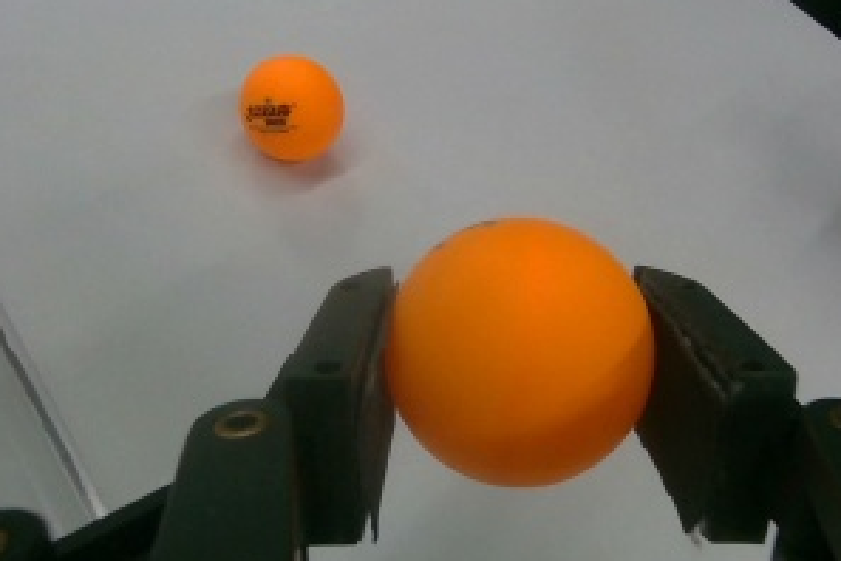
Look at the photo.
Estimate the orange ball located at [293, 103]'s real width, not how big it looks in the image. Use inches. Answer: That'd be about 1.5 in.
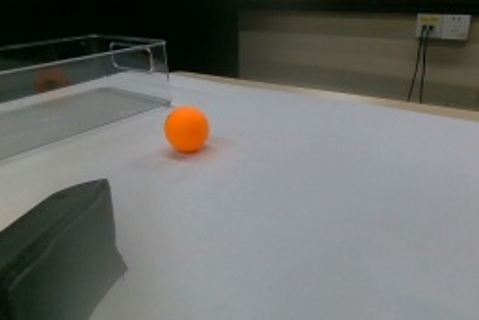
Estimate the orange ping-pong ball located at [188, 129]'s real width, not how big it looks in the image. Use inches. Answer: That'd be about 1.4 in.
